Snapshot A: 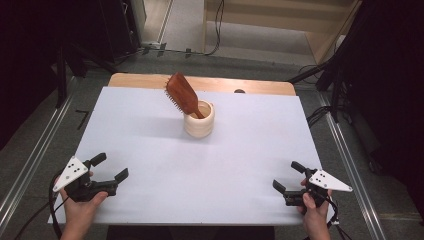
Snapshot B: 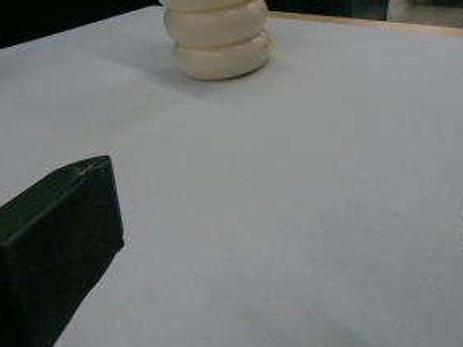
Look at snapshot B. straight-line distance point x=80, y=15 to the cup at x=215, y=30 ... 559 millimetres
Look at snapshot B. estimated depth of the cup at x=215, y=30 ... 322 millimetres
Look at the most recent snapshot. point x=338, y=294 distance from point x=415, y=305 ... 30 millimetres
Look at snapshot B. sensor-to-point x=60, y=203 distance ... 72 millimetres
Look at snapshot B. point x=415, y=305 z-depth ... 133 millimetres
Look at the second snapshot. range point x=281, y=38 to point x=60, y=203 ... 420 millimetres
